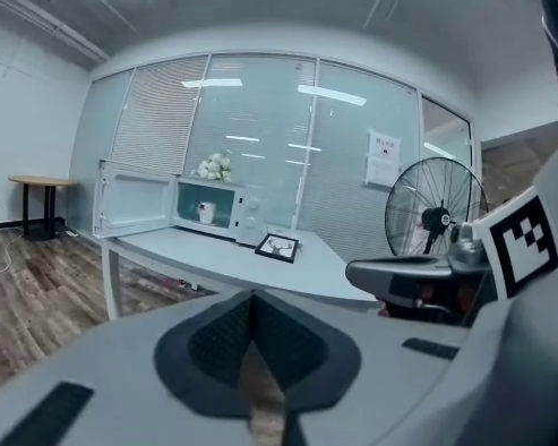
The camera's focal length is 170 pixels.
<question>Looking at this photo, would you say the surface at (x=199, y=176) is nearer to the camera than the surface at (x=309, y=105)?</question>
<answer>yep</answer>
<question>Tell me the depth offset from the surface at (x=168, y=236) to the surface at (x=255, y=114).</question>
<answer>70.6 centimetres</answer>
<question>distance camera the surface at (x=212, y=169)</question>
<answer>67.9 centimetres</answer>
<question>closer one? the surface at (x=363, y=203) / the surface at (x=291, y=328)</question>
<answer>the surface at (x=291, y=328)</answer>
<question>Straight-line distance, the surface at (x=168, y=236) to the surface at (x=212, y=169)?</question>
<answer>34.0 centimetres</answer>
